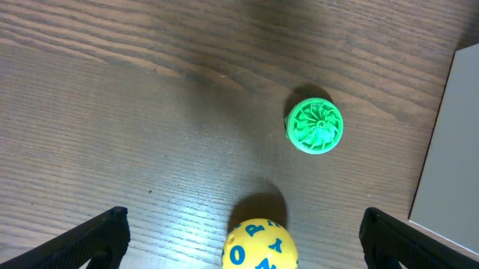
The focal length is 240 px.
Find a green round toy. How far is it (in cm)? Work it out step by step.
Pixel: (315, 125)
Edge pixels: (295, 106), (335, 145)
Size in the image = sqrt((335 - 295)^2 + (145 - 106)^2) = 56 px
True size ≈ 5.2 cm
Depth = focal length * true size / size in the image = 240 * 5.2 / 56 = 22.3 cm
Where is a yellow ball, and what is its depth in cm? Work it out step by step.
Pixel: (260, 246)
Edge pixels: (224, 243), (294, 243)
Size in the image = 294 - 224 = 70 px
True size ≈ 5.8 cm
Depth = focal length * true size / size in the image = 240 * 5.8 / 70 = 19.9 cm
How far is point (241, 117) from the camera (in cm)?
24.3
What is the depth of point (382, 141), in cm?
25.2
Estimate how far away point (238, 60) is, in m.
0.243
